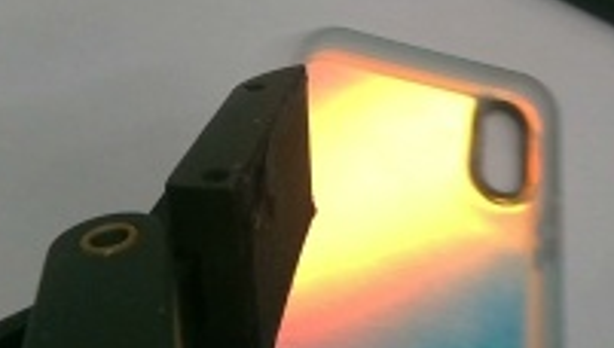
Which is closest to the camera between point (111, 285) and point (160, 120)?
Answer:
point (111, 285)
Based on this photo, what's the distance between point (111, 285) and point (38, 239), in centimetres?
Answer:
~8.7 centimetres
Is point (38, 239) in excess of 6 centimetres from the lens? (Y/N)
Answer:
Y
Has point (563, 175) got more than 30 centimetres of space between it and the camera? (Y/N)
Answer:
N
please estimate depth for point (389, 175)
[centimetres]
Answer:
~16.7 centimetres
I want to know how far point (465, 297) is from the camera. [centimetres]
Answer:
~15.8 centimetres
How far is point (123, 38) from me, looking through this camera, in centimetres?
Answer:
~16.7 centimetres
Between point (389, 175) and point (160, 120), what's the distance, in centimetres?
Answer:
~5.6 centimetres
